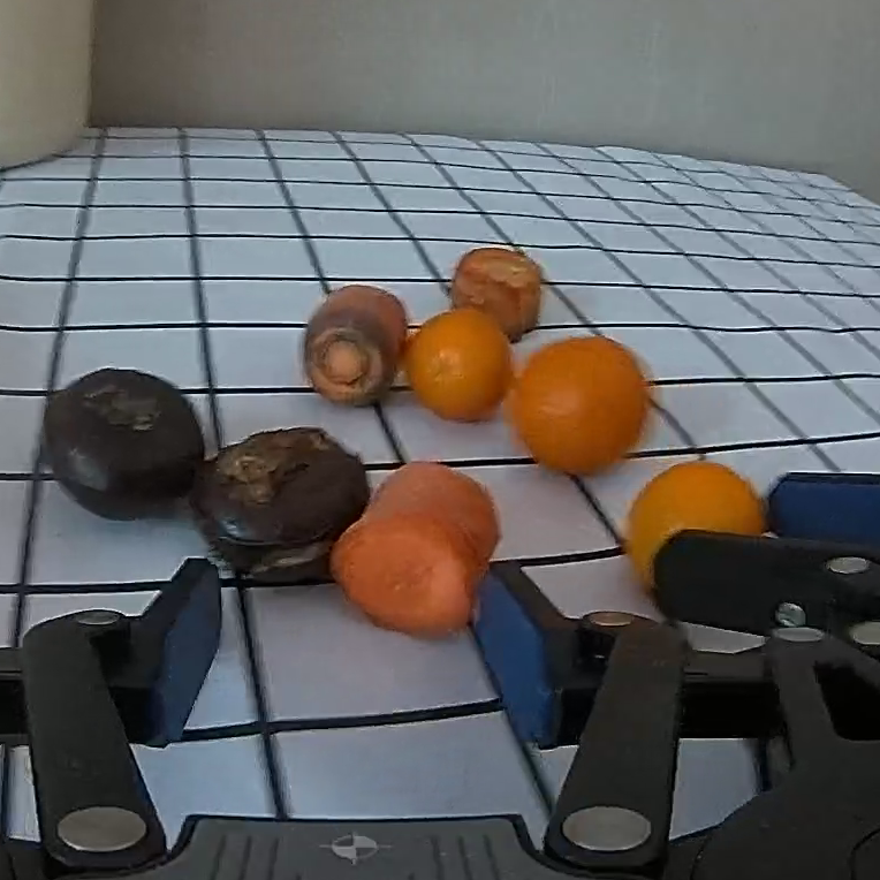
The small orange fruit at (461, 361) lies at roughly 23 cm from the camera.
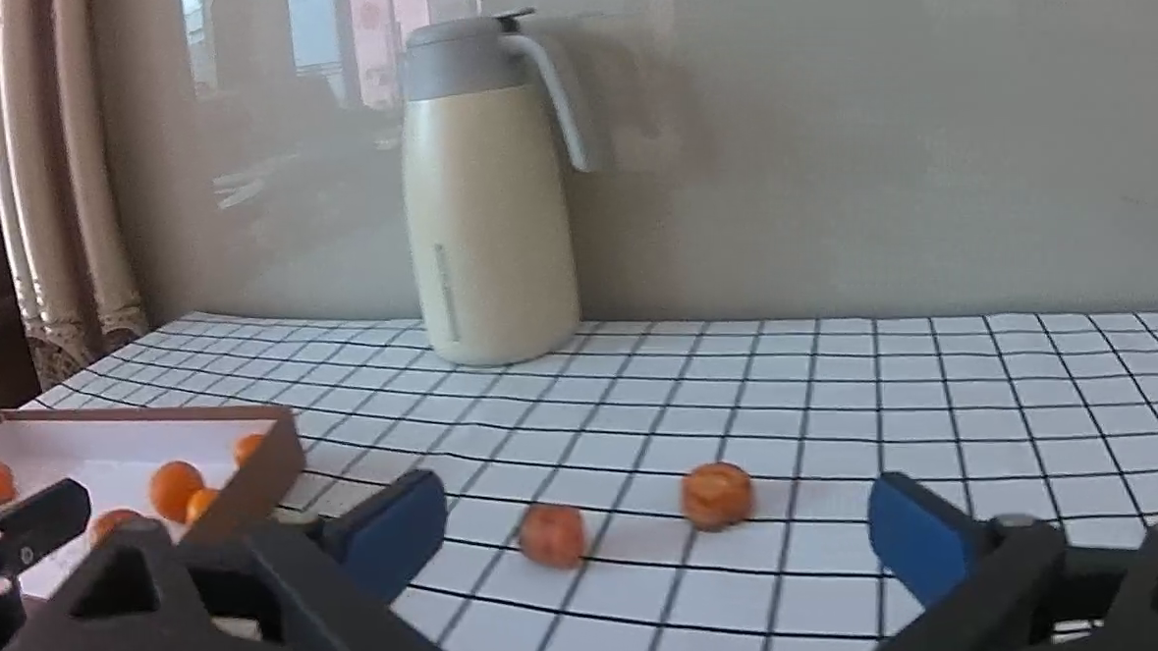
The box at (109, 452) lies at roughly 44 cm from the camera.
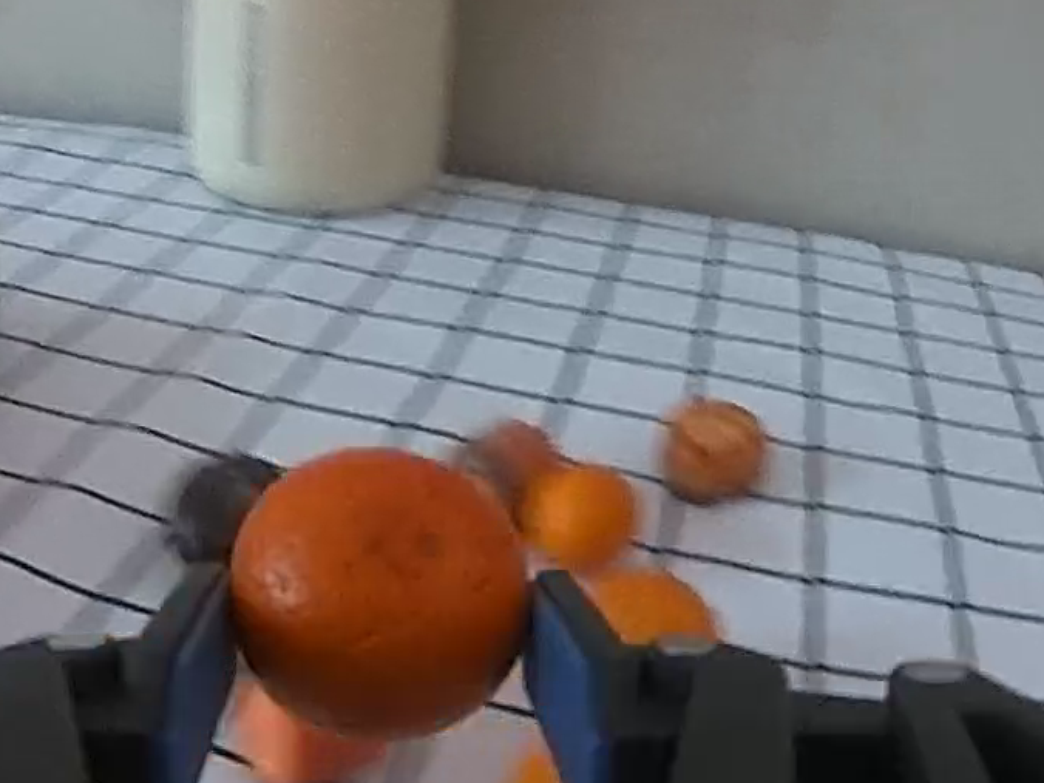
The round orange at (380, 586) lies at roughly 12 cm from the camera.
